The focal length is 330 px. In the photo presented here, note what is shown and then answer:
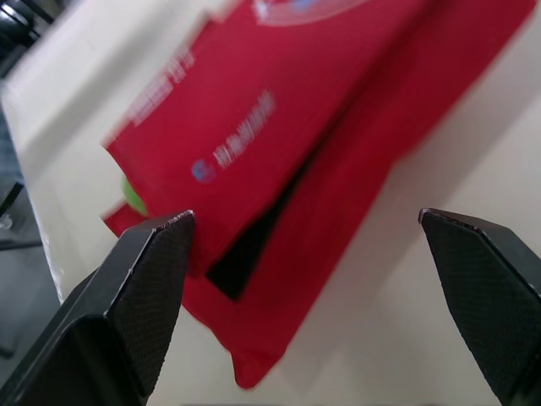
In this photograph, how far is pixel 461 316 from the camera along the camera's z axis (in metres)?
0.080

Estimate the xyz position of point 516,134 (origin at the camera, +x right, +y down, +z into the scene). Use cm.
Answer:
(9.4, -2.7, 12.7)

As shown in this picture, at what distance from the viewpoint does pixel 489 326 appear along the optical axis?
69mm

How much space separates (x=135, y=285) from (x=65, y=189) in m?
0.293

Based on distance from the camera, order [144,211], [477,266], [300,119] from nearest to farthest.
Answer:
[477,266]
[300,119]
[144,211]

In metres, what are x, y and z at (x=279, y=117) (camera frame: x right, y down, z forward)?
(0.002, -0.030, 0.114)

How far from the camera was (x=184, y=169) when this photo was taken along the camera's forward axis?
0.439 feet

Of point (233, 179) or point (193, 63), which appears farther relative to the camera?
point (193, 63)

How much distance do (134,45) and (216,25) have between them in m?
0.223

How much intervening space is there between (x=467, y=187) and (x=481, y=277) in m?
0.066

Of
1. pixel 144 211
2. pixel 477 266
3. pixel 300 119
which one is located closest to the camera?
pixel 477 266

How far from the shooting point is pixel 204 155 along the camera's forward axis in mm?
131

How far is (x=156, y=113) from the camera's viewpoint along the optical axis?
166 millimetres

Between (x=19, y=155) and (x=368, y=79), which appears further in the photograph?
(x=19, y=155)

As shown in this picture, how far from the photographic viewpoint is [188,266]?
0.101 meters

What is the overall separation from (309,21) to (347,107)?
0.159 feet

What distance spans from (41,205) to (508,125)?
0.366m

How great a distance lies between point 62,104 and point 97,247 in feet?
0.807

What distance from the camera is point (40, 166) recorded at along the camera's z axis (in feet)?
1.146

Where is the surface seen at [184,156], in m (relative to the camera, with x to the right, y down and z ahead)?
(-0.037, -0.020, 0.137)

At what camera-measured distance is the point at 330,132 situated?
11.1cm

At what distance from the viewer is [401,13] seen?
0.368 feet

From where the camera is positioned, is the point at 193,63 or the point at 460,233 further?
the point at 193,63
